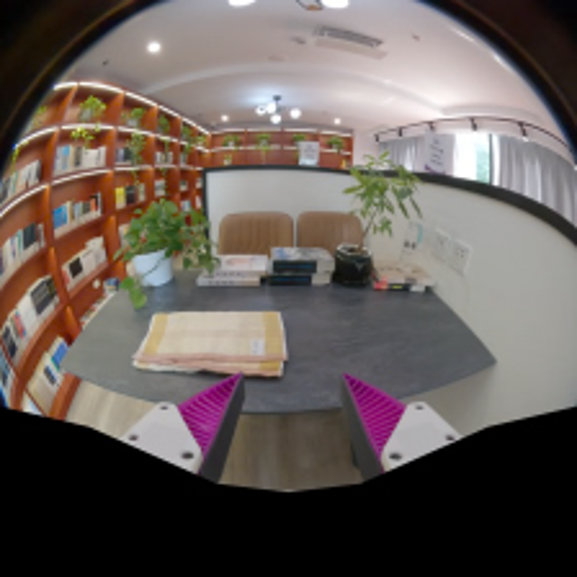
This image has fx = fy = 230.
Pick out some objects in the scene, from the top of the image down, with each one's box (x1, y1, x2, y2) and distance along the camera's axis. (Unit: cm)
- green plant in white pot: [113, 198, 219, 309], 60.9 cm
- brown leather chair: [219, 211, 294, 255], 120.4 cm
- brown leather chair: [296, 211, 363, 255], 130.0 cm
- white wall socket: [433, 229, 453, 263], 67.9 cm
- white wall socket: [451, 240, 471, 276], 56.8 cm
- book: [270, 247, 335, 273], 72.9 cm
- book: [214, 255, 268, 278], 75.1 cm
- book: [374, 263, 435, 291], 73.0 cm
- book: [196, 270, 260, 286], 71.5 cm

